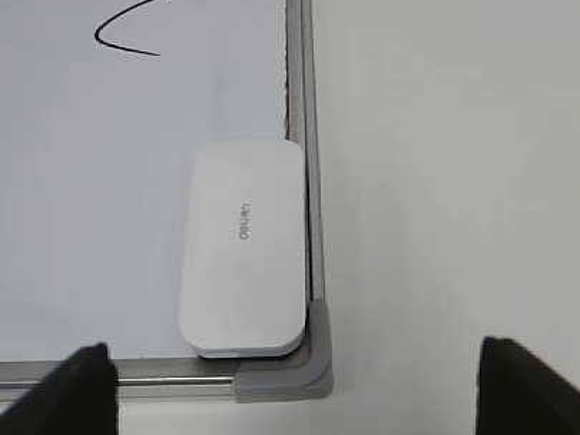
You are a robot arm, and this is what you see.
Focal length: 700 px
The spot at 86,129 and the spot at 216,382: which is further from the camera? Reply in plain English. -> Depth comparison of the spot at 86,129 and the spot at 216,382: the farther is the spot at 86,129.
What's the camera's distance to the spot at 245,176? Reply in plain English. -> The distance from the camera to the spot at 245,176 is 38.7 cm.
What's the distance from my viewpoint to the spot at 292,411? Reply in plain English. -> The z-distance from the camera to the spot at 292,411 is 32.5 cm.
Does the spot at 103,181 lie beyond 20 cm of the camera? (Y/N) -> Y.
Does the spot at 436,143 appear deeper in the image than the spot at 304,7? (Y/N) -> N.
